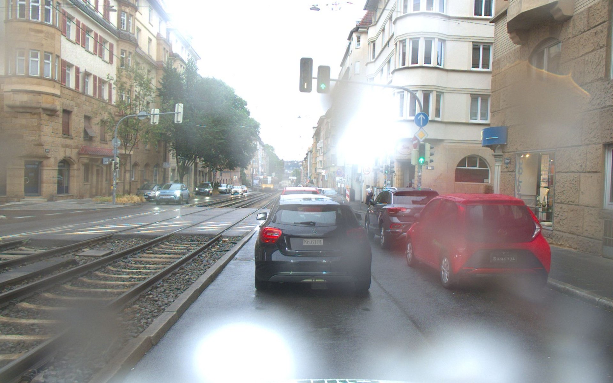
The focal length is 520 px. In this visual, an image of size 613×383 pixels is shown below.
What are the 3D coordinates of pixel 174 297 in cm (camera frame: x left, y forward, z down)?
(187, 706, 143)

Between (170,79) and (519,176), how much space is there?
45.4 metres

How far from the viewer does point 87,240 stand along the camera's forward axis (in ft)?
43.4

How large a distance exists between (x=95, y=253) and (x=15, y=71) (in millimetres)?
25820

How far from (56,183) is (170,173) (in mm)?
31348

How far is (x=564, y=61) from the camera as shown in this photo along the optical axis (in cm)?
1346

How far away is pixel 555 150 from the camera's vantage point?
13.9 meters

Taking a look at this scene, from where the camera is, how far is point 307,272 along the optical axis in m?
7.22

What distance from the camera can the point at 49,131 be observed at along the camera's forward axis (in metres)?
33.4

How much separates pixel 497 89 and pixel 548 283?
11409 mm

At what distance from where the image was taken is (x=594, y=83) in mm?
12080

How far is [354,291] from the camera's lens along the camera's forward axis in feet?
24.0

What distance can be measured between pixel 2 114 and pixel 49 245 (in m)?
24.2

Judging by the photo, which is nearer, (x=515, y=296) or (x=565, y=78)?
(x=515, y=296)

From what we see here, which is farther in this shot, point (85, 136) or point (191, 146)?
point (191, 146)

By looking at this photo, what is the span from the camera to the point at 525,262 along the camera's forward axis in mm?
7830

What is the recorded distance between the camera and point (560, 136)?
13604mm

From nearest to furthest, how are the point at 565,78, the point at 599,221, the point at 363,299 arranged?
the point at 363,299 → the point at 599,221 → the point at 565,78

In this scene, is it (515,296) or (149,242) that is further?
(149,242)

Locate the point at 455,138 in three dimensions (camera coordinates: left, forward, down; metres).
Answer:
(-9.32, 33.36, -3.08)

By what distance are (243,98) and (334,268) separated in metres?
73.9

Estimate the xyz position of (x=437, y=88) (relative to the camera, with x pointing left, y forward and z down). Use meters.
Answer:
(-8.08, 32.93, -6.09)

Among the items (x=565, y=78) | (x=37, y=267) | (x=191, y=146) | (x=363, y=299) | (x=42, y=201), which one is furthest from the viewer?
(x=191, y=146)
